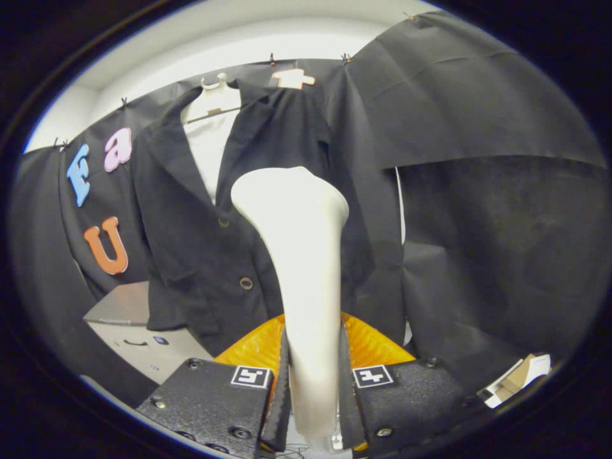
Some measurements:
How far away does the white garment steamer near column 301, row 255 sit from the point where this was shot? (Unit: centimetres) It's 12.3 cm away.
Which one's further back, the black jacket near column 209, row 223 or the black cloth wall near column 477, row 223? Probably the black cloth wall.
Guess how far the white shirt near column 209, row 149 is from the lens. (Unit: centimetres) About 30.5 cm from the camera.
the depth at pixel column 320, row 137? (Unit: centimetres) Roughly 33.7 cm from the viewpoint.
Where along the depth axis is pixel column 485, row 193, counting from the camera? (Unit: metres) 0.435 m, roughly.
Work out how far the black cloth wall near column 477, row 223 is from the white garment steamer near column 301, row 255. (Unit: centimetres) I'd say 68.9 cm.
